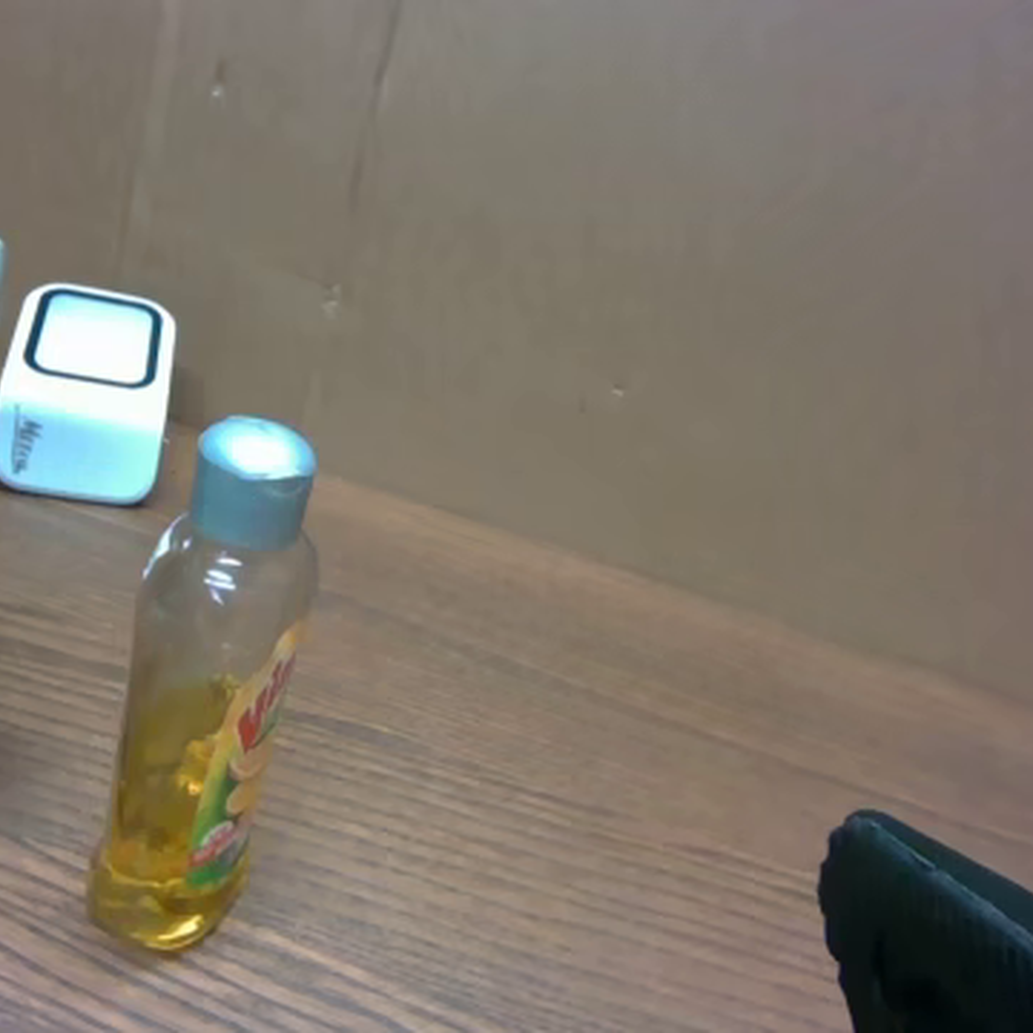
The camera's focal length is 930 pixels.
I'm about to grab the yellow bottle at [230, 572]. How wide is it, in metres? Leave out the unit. 0.041
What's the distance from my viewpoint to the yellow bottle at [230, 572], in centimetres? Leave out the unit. 24.0
